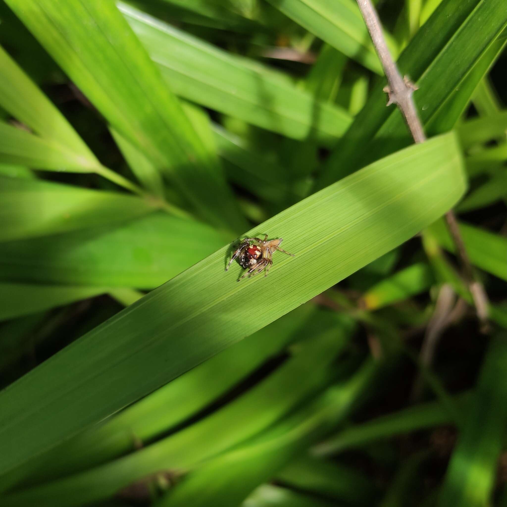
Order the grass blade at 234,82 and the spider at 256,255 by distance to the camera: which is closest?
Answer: the spider
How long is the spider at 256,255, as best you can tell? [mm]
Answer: 10 millimeters
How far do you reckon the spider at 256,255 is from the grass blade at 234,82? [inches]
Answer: 1.8 inches
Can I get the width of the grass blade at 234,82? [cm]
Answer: 1.2 centimeters
